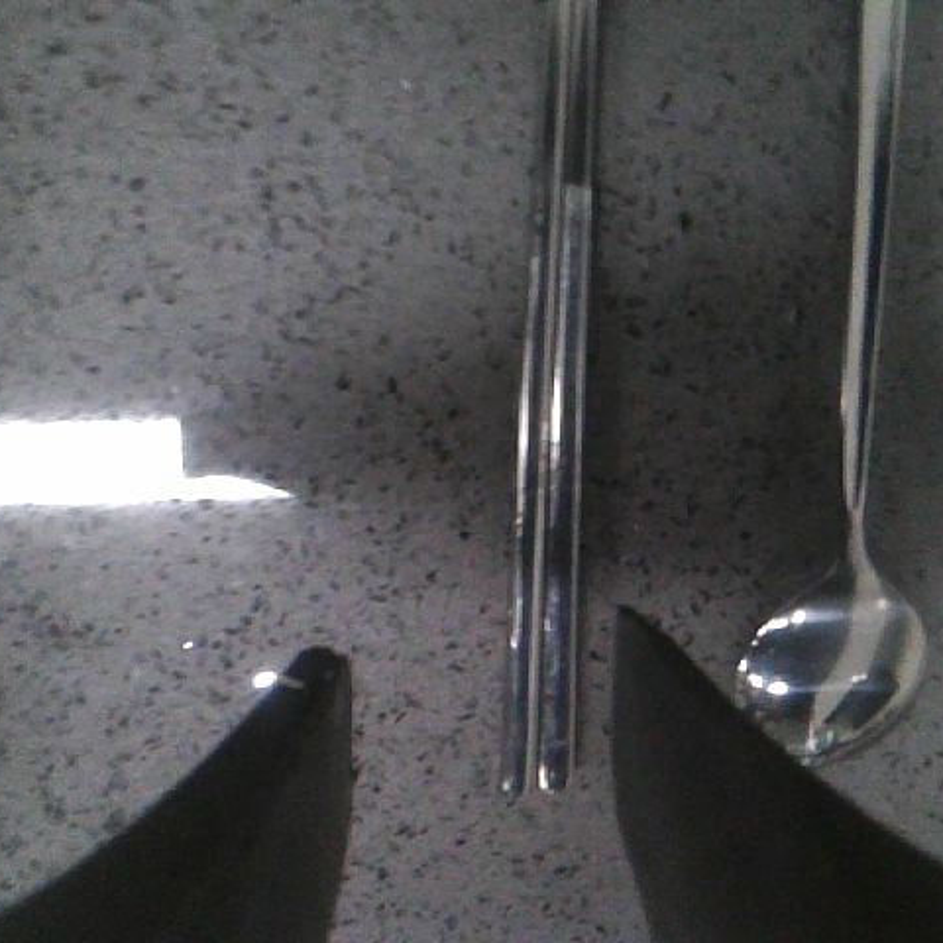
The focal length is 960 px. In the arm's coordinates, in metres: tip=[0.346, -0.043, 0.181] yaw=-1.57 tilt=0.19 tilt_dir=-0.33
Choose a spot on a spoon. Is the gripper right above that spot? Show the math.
Spoon: at (832, 668)
Where the gripper would land: (468, 558)
Offset right in the picture ≈ 0.069 m
Offset up in the picture ≈ -0.025 m
Picture right, in the arm's axes = (cos(yaw), sin(yaw)) = (cos(-1.57), sin(-1.57)) = (0.001, -1.000)
Picture up, in the arm's axes = (-sin(yaw), cos(yaw)) = (1.000, 0.001)
Move = offset right · picture right + offset up · picture up = 0.069 · (0.001, -1.000) + (-0.025) · (1.000, 0.001) = (-0.025, -0.069) m
Goal = tip + move = (0.346, -0.043) + (-0.025, -0.069) = (0.321, -0.112) m
Length of the move = √((-0.025)² + (-0.069)²) = 0.073 m
Lined up (within 0.02 m)? 0.073 ≥ 0.02, so no
